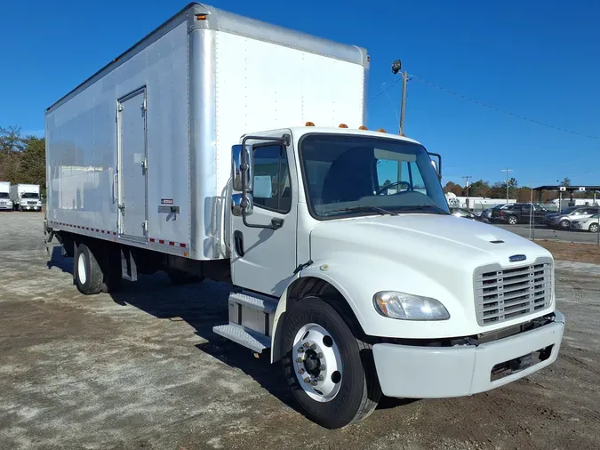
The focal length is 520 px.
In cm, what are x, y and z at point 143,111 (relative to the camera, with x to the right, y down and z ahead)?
(-202, -146, 668)

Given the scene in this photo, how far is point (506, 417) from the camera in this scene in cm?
430

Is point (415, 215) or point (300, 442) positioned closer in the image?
point (300, 442)

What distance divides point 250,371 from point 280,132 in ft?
8.25

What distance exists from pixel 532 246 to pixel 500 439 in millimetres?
1498

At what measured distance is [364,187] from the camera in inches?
185

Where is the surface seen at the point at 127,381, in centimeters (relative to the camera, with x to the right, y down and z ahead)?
(-172, 157, 516)

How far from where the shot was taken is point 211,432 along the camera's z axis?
13.2ft

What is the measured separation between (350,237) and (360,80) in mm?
3368

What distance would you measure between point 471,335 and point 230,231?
109 inches

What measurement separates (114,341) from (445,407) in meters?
4.22

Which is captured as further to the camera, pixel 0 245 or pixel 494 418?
pixel 0 245

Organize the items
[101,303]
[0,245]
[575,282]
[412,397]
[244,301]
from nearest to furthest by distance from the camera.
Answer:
[412,397]
[244,301]
[101,303]
[575,282]
[0,245]

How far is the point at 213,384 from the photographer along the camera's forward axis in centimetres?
505

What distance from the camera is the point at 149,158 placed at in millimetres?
6508

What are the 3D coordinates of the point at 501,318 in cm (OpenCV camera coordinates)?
(143, 66, 365)

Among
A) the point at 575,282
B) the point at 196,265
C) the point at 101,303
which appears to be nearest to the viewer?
the point at 196,265

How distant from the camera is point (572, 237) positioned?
87.1 feet

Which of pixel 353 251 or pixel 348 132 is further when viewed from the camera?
pixel 348 132

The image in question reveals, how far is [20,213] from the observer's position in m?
49.5

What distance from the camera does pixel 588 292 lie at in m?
10.3

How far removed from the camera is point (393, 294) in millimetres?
3525

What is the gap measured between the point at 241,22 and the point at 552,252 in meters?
15.6
